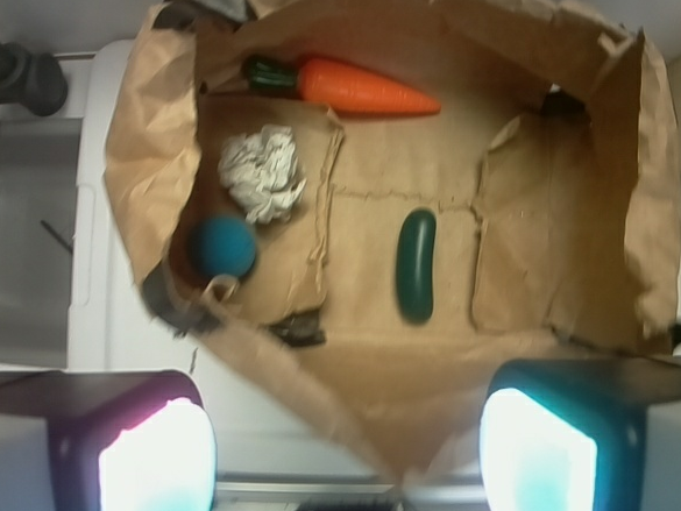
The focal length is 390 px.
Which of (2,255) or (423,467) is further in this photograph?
(2,255)

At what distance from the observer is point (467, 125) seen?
269 millimetres

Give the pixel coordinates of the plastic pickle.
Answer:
[417,265]

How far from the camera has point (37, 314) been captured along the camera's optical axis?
309 millimetres

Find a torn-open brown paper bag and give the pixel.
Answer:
(581,163)

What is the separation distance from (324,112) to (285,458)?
0.230 metres

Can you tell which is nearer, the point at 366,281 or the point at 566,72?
the point at 566,72

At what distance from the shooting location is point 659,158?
15.2 centimetres

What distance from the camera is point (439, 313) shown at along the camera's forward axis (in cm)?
25.9

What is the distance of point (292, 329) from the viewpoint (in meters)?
0.243

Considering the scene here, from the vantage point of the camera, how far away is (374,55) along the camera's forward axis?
0.245m

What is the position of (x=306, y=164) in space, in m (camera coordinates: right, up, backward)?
(-0.023, 0.061, -0.258)

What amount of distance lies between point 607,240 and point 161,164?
247 millimetres

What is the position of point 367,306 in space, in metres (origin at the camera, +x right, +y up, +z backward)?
(0.018, -0.034, -0.257)

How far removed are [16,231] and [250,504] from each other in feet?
0.986

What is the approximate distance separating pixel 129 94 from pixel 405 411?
0.617 feet

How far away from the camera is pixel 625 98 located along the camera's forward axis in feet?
0.550

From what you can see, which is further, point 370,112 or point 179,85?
point 370,112

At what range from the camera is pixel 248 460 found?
9.81 inches
